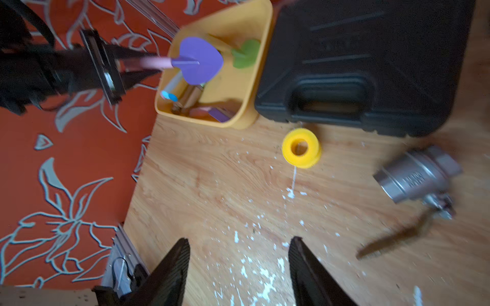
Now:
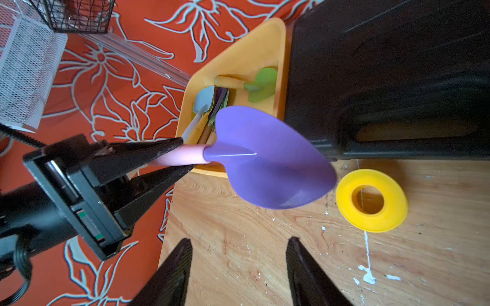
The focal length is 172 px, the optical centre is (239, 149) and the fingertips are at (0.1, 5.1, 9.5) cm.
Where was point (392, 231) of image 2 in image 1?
[309, 168]
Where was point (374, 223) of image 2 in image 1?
[300, 161]
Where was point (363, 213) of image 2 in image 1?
[295, 155]
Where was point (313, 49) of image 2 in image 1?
[288, 36]
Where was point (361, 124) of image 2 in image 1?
[306, 98]
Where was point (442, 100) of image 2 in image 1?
[347, 90]
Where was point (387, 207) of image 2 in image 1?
[308, 152]
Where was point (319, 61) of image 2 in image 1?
[289, 46]
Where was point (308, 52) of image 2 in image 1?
[285, 37]
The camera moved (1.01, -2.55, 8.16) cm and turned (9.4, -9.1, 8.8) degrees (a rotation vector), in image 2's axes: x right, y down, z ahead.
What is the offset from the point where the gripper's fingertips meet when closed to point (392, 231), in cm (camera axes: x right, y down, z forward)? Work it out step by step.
In image 1: (309, 168)
Lens distortion: small
Without the rotation = (309, 168) rotated by (-9.4, 9.1, -8.8) degrees = (351, 186)
Parallax in y = 186 − 231 = -45 px
Pixels from centre = 186 − 149 = 37 px
Depth = (focal length × move down − pixels from centre × move ahead) ÷ parallax = (172 × (-2.55) − 37 × 8.16) ÷ (-45) = (-438.6 − 301.92) ÷ (-45) = -740.52 ÷ (-45) = 16.5 cm
Right of the camera ≈ 14.7 cm
Down from the camera ≈ 7.4 cm
Offset = (right, down, depth) − fingertips = (14.7, 7.4, 16.5) − (0.1, 5.1, 9.5) = (14.6, 2.3, 7.0) cm
Would the fingertips close on that exact spot? no
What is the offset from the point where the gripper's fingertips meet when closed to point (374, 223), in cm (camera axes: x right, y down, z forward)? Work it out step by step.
In image 1: (300, 161)
Lens distortion: small, but non-square pixels can throw off triangulation
Depth by eye ≈ 16.7 cm
Right of the camera ≈ 13.1 cm
Down from the camera ≈ 6.7 cm
Offset = (right, down, depth) − fingertips = (13.1, 6.7, 16.7) − (0.1, 5.1, 9.5) = (13.0, 1.6, 7.2) cm
Would the fingertips close on that exact spot? no
